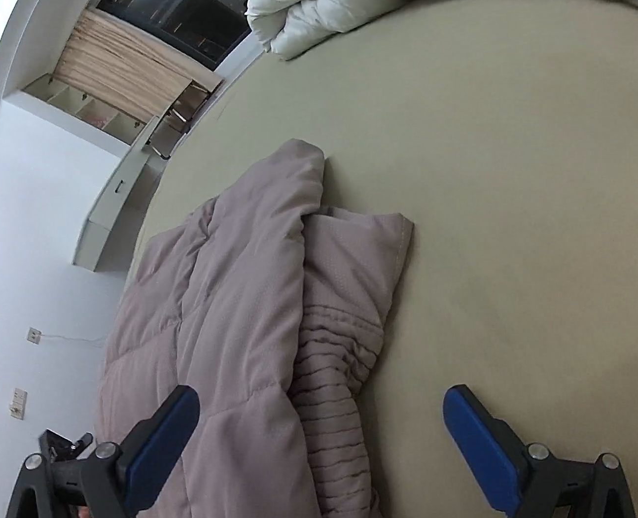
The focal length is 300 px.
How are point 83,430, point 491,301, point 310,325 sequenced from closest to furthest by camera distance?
point 491,301
point 310,325
point 83,430

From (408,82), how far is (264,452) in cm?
30.9

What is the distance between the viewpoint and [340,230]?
16.1 centimetres

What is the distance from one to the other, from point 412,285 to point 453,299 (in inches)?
0.97

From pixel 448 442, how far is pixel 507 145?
0.162m

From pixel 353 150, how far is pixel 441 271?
6.20 inches

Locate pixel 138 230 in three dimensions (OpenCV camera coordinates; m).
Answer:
(-1.483, -0.280, 2.176)

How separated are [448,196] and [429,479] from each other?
0.475 feet

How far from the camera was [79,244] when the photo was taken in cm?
147.7

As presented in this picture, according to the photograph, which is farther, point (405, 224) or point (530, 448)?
point (405, 224)

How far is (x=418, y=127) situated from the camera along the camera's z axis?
0.208 m

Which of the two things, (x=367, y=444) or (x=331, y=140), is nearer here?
(x=367, y=444)

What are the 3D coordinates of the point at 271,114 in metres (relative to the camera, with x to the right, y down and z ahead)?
(-0.082, -0.258, 0.487)

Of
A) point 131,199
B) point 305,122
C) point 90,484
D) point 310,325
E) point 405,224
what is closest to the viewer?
point 90,484

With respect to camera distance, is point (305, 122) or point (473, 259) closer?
point (473, 259)

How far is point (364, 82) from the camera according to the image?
308 millimetres

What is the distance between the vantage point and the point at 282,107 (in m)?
0.462

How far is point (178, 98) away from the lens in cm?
204.7

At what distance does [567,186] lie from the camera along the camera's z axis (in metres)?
0.110

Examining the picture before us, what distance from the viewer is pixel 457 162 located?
0.550 ft

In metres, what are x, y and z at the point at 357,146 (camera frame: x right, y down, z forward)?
(0.034, -0.101, 0.253)

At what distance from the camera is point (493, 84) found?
0.566 ft

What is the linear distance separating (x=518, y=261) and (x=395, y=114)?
180mm
